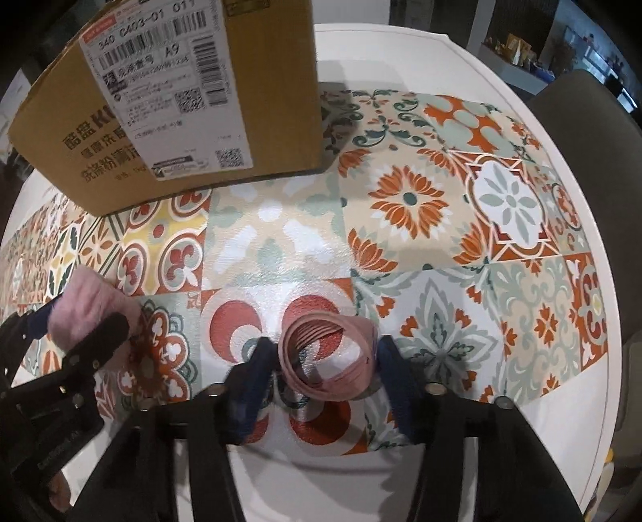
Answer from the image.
How far into the scene is pixel column 490, row 109, counting from the camera?
a) 18.1 centimeters
b) 9.5 centimeters
-> a
How far into the scene is pixel column 228, row 385, counting from the camera?
a) 8.0 centimeters
b) 14.1 centimeters
-> a
How far into the scene is pixel column 211, row 387, counting from the camera?
a) 2.2 centimeters
b) 4.1 centimeters
c) 7.6 centimeters
d) 14.2 centimeters
-> c
